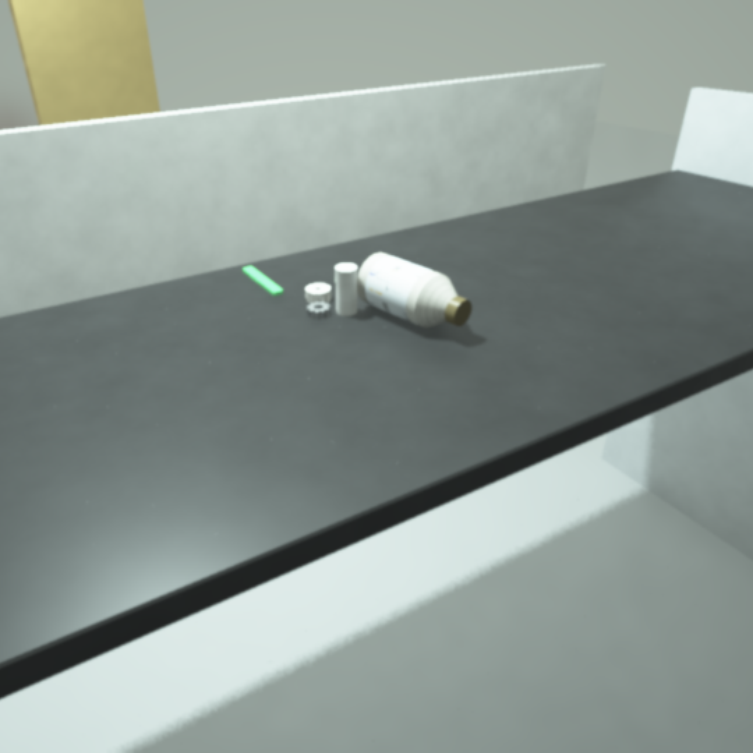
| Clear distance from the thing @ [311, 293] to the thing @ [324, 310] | 1 cm |
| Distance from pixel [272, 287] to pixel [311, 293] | 7 cm |
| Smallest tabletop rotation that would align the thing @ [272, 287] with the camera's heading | 34 degrees |
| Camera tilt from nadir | 59 degrees |
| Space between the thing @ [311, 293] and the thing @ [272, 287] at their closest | 3 cm |
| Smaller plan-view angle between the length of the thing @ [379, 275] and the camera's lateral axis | 46 degrees |
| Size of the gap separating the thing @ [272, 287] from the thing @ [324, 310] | 6 cm |
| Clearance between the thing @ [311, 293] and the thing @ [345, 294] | 2 cm |
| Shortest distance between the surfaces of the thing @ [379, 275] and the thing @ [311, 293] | 4 cm |
